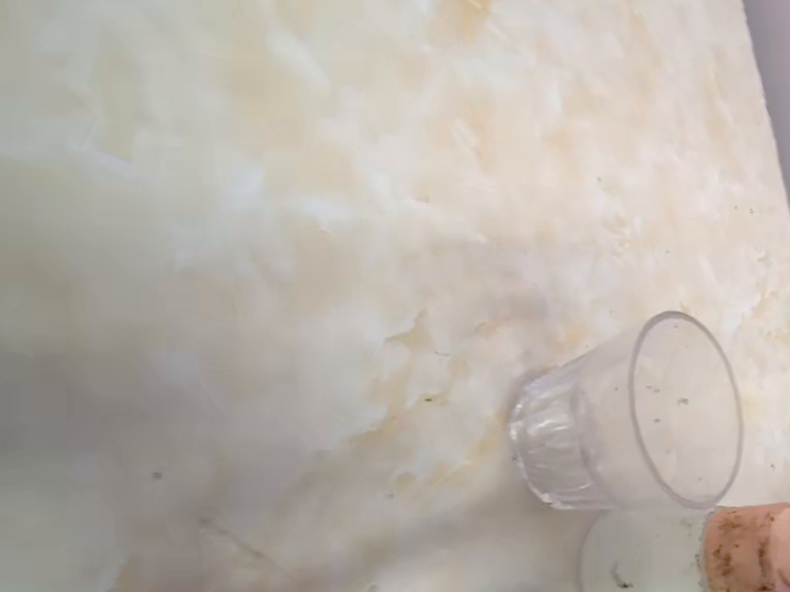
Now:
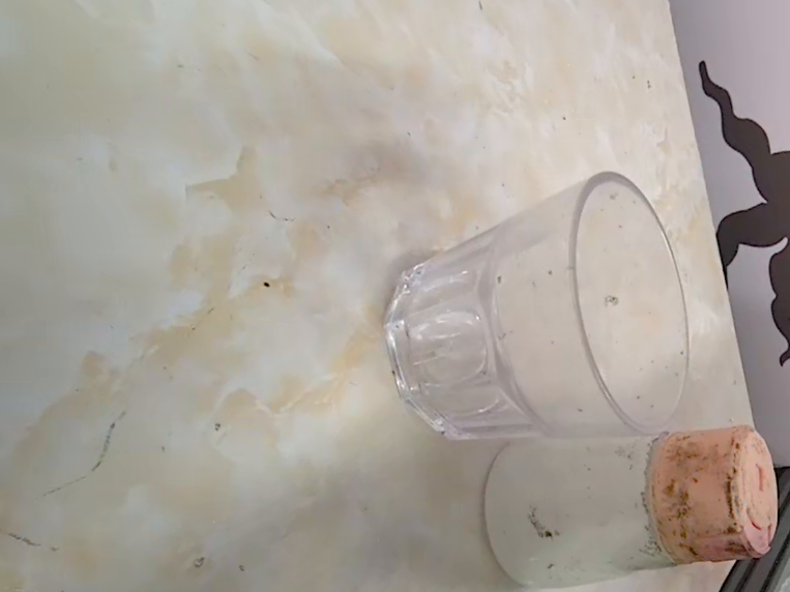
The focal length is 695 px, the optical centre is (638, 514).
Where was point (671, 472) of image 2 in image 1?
[719, 539]
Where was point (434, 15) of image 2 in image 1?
[561, 194]
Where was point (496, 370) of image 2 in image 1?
[582, 458]
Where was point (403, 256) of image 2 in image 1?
[526, 372]
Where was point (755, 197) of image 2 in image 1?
out of view
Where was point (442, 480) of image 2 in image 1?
[547, 541]
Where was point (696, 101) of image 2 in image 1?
out of view
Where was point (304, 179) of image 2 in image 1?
[458, 326]
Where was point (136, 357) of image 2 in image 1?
[344, 452]
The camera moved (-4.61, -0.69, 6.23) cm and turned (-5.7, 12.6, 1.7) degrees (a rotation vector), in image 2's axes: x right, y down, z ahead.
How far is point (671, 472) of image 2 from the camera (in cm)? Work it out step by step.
Match in image 1: (719, 539)
Lens distortion: small
With the camera's turn undone = (719, 539) rotated by (5.7, -12.6, -1.7) degrees = (565, 469)
Disparity in x = 565 − 671 = -106 px
Pixels from centre = 565 − 638 = -73 px
Depth = (focal length × move right − pixels from centre × move ahead) ÷ disparity = (695 × (-4.61) − (-73) × 6.23) ÷ (-106) = (-3203.95 − (-454.79)) ÷ (-106) = -2749.16 ÷ (-106) = 25.9 cm
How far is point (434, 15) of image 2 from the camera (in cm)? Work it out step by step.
Match in image 1: (561, 194)
Lens distortion: small, but non-square pixels can throw off triangulation
Depth ≈ 29.5 cm
